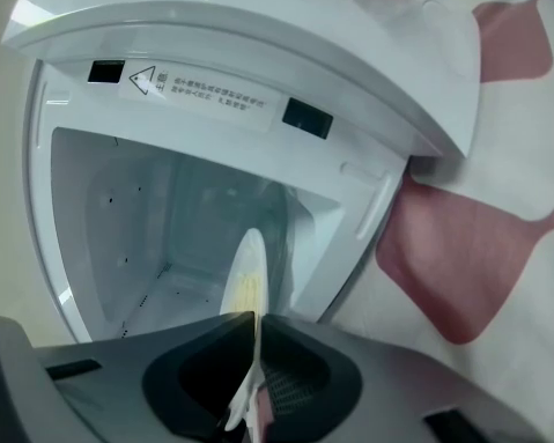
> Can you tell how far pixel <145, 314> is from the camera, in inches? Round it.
roughly 9 in
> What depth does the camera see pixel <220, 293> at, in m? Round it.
roughly 0.35 m
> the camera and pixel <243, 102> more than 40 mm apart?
yes
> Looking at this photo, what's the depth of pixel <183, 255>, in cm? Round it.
roughly 36 cm
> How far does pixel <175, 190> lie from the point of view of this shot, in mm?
roughly 299 mm
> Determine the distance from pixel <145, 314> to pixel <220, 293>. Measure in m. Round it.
roughly 0.16 m
